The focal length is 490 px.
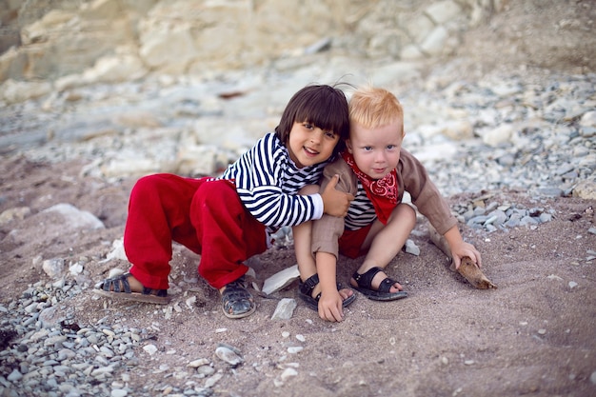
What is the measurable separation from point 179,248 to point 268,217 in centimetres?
90

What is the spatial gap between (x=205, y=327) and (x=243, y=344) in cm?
27

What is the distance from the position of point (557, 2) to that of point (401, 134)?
5.67 metres

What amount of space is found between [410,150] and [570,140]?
1480mm

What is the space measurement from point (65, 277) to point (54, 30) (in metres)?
7.93

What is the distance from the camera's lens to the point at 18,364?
213 centimetres

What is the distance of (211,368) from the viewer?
2.14 meters

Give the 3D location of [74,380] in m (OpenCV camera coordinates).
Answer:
(-0.94, 0.77, 2.06)

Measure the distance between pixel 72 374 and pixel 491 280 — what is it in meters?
2.08

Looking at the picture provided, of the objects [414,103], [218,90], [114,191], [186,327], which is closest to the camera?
[186,327]

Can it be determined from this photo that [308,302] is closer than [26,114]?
Yes

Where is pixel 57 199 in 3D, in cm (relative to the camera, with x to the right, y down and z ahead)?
(-225, 1, 457)

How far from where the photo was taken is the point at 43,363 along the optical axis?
2.14 m

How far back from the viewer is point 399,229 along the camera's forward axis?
2.85 metres

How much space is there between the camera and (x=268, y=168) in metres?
2.65

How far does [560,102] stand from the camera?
16.3ft

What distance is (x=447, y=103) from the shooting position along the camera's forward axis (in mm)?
6230

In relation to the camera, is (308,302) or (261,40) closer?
(308,302)

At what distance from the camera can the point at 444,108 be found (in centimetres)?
602

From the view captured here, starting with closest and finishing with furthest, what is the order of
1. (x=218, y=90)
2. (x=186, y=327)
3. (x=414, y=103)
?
(x=186, y=327)
(x=414, y=103)
(x=218, y=90)

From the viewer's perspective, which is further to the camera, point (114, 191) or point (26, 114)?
point (26, 114)

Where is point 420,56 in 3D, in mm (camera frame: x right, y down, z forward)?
(2083, -2415, 8312)

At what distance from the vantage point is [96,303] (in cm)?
264
